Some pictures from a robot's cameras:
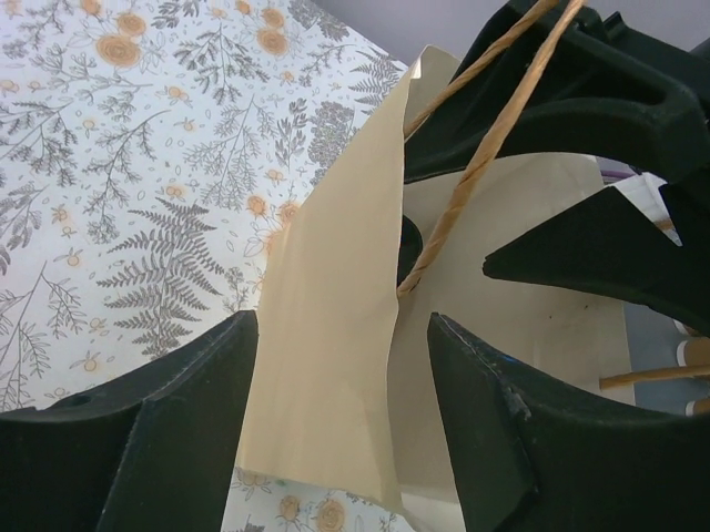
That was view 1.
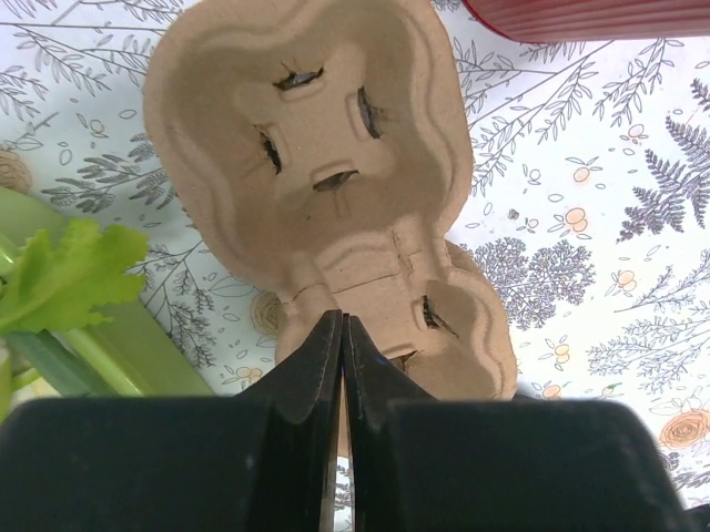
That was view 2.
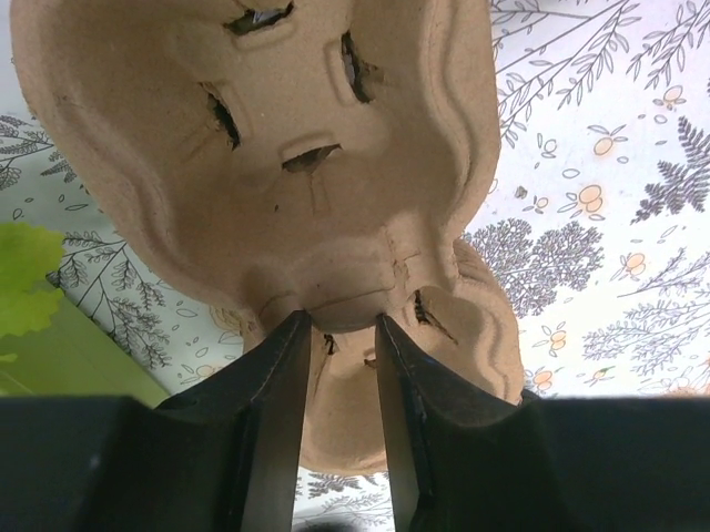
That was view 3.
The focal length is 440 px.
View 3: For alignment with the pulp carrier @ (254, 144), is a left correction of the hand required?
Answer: Yes
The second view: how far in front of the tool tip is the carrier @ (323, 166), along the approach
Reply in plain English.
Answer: Roughly 0.077 meters.
